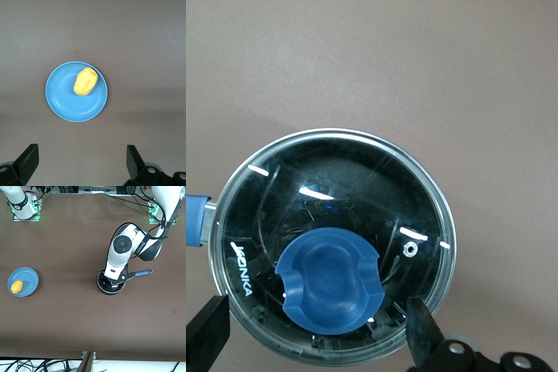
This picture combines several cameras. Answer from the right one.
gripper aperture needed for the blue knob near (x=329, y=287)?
Something like 54 mm.
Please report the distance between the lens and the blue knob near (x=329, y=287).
Close to 172 mm.
